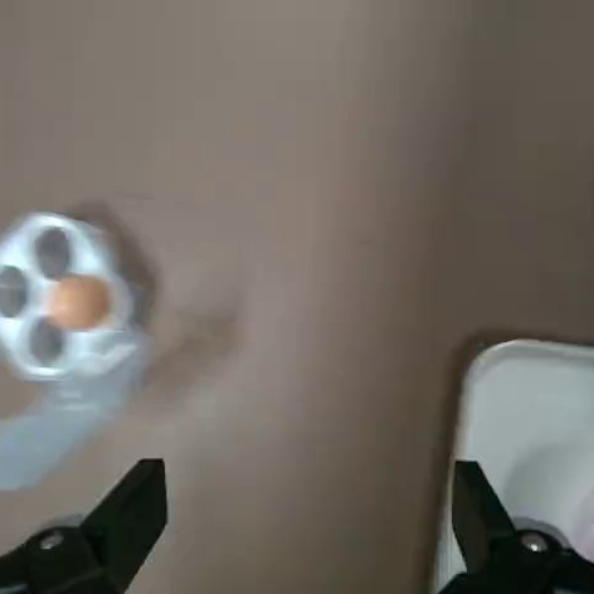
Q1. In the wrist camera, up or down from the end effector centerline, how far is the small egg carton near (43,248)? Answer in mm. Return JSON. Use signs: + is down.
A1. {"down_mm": -69}

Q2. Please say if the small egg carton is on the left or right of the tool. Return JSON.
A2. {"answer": "left"}

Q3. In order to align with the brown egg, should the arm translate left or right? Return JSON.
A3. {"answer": "left"}

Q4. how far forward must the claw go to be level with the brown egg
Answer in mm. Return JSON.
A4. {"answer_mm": 177}

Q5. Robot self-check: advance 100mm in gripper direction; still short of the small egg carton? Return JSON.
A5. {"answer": true}

